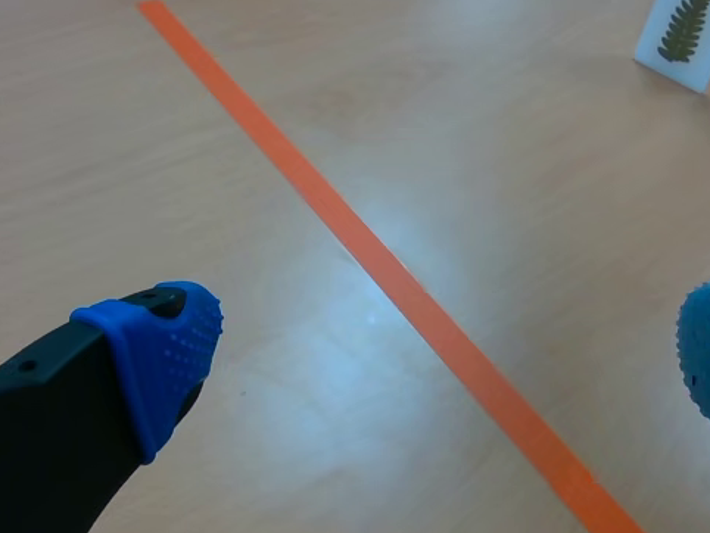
1. Depth check: is the spot at pixel (673, 13) in front of the spot at pixel (391, 473) from the camera's point of view?
no
2. In this image, is the spot at pixel (285, 139) over 25 cm away from the camera?
yes
3. Is the spot at pixel (495, 513) nearer to the point the photo was taken from than the spot at pixel (142, 404)?
no
4. What's the range from the camera to the spot at pixel (567, 28)?
44.9 cm
5. Can you measure the spot at pixel (495, 513) to the spot at pixel (567, 28)?
37.6 cm
6. Can you measure the spot at pixel (391, 473) to the spot at pixel (673, 13)?
39.7 cm
7. is the camera less than 20 cm away from the spot at pixel (5, 133)
no
